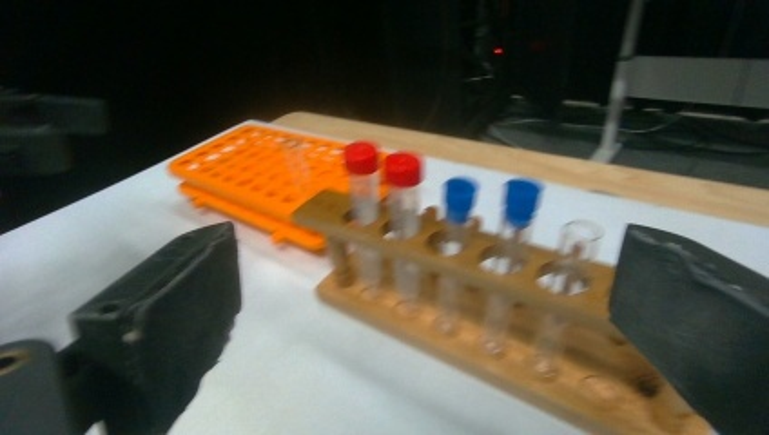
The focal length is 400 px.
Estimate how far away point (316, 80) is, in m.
1.74
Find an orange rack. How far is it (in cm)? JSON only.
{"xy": [260, 167], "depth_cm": 40.7}
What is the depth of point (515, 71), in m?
2.02
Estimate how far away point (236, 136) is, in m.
0.49
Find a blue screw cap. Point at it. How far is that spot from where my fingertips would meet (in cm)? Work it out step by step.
Where the fingertips would meet: at (415, 239), depth: about 11.2 cm
Blue screw cap: at (459, 187), depth: about 18.9 cm
Ahead = object depth - fingertip depth = 18.9 - 11.2 = 7.7 cm
Right of the fingertips: about 2.8 cm
Down from the fingertips: about -2.1 cm
Distance = sqrt(ahead^2 + right^2 + down^2) = sqrt(7.7^2 + 2.8^2 + (-2.1)^2) = 8.5 cm
